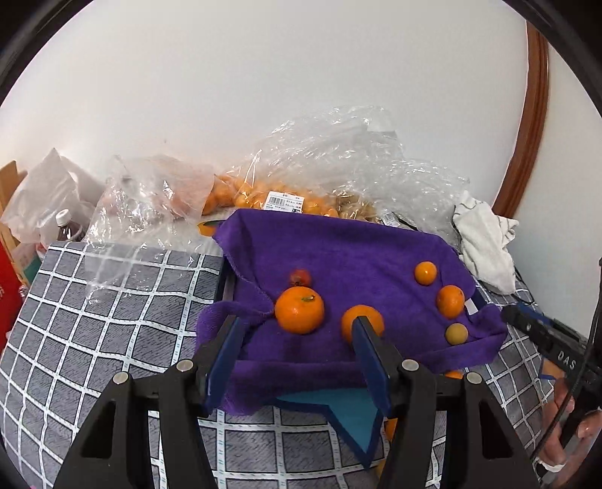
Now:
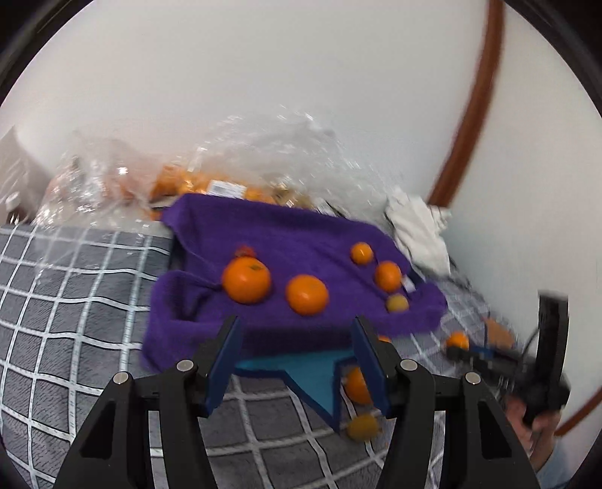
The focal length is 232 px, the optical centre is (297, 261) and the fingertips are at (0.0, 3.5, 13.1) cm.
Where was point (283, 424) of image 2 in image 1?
[315, 458]
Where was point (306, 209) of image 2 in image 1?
[369, 221]
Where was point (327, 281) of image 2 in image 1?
[386, 305]
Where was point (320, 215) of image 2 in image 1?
[383, 227]
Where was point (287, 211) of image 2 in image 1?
[348, 224]
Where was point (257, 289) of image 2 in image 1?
[309, 322]
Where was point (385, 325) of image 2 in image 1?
[441, 359]
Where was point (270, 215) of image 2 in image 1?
[329, 229]
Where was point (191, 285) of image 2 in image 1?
[240, 314]
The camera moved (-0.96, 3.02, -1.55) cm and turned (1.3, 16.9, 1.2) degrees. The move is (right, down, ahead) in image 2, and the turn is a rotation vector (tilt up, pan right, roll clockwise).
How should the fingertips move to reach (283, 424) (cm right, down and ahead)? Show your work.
Match in image 1: (315, 458)
Lens distortion: too large to triangulate
Estimated depth ~ 13.1 cm
Right of the camera ~ -1.0 cm
Down from the camera ~ 11.2 cm
From the fingertips = (right, down, depth) - fingertips = (-1.0, 11.2, 13.1) - (0.0, 3.5, 13.1) = (-1.0, 7.7, 0.0) cm
Is that point where the fingertips would close? no
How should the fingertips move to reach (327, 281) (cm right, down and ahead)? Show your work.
Match in image 1: (386, 305)
Lens distortion: too large to triangulate
Estimated depth ~ 27.8 cm
Right of the camera = (x - centre x) * depth / focal length = (327 - 297) * 27.8 / 232 = 3.6 cm
Down from the camera = (y - centre y) * depth / focal length = (281 - 261) * 27.8 / 232 = 2.4 cm
From the fingertips = (right, down, depth) - fingertips = (3.6, 2.4, 27.8) - (0.0, 3.5, 13.1) = (3.6, -1.1, 14.7) cm
Is that point where the fingertips would close? no
